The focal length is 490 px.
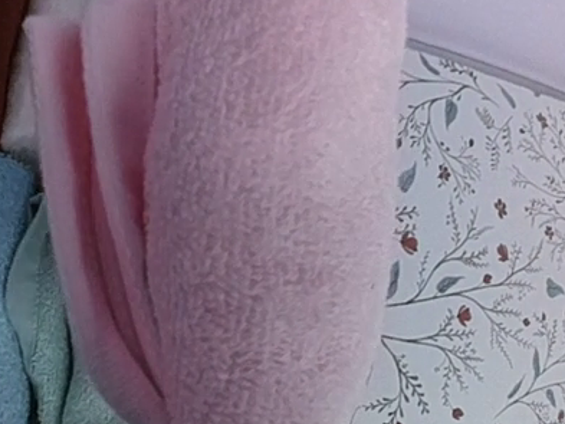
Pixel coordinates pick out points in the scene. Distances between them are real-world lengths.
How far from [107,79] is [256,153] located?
0.032 meters

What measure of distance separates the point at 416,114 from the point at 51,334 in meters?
0.317

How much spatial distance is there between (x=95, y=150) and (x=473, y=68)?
0.439 metres

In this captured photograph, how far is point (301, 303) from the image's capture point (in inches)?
3.01

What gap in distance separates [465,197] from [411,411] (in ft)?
0.575

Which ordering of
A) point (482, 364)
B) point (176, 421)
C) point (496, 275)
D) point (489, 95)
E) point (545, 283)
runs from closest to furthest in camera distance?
point (176, 421) → point (482, 364) → point (496, 275) → point (545, 283) → point (489, 95)

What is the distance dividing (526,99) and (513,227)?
156 mm

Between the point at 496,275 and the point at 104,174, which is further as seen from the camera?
the point at 496,275

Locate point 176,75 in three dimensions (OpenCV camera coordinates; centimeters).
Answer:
(-1.7, -2.3, 7.8)

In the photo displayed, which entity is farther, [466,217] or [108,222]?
[466,217]

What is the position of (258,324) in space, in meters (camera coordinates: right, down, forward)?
(-0.004, 0.017, 0.072)

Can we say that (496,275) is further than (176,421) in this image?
Yes

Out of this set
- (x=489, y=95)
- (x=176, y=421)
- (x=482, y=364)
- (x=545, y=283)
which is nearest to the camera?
(x=176, y=421)

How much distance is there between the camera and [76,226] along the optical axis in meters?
0.087

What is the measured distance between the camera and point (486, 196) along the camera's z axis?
0.398 meters

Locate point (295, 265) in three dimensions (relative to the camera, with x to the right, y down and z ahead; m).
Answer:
(0.002, 0.008, 0.076)

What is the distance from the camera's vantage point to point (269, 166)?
7.5 centimetres

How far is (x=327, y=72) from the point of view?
7.8 cm

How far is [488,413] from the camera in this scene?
1.125 feet

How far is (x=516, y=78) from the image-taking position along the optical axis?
1.543 feet

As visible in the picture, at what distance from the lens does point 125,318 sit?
0.280ft

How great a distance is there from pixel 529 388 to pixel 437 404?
11.1 centimetres

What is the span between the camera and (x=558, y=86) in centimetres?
50.6
